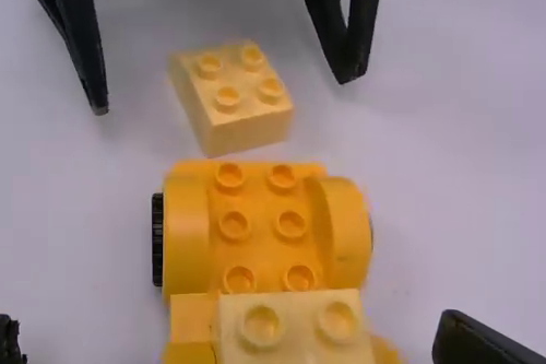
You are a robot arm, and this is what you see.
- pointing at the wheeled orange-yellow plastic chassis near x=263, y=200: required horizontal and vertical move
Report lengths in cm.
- 1.1 cm to the right, 1.2 cm up
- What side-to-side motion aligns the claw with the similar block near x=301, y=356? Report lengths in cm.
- 1.5 cm to the right
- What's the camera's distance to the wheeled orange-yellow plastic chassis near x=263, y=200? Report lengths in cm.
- 12.8 cm
